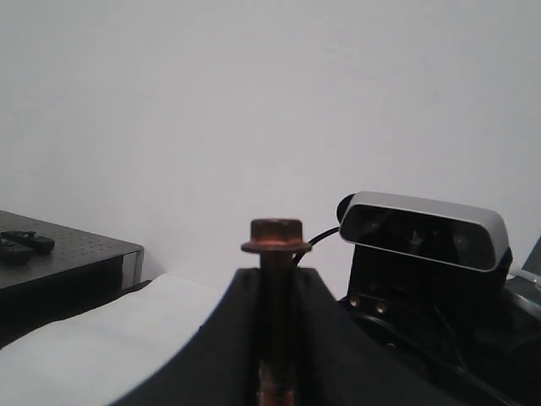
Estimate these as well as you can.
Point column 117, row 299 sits 27.3 inches from the camera.
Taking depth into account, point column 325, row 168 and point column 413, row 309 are 21.0 inches apart.
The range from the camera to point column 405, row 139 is 26.9 inches.
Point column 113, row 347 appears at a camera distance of 21.6 inches.
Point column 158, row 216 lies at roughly 32.5 inches from the camera.
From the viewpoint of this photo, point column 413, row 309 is 7.8 inches away.
